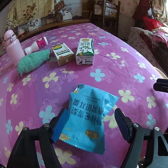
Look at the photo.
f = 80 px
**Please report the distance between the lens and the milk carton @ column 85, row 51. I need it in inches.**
7.9

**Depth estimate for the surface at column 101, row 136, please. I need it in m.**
0.094

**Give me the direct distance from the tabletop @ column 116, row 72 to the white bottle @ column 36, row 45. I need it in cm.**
33.2

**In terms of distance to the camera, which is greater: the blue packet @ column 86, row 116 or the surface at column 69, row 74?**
surface at column 69, row 74

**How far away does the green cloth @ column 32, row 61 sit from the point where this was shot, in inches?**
7.7

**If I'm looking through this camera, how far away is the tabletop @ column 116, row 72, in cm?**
20.5

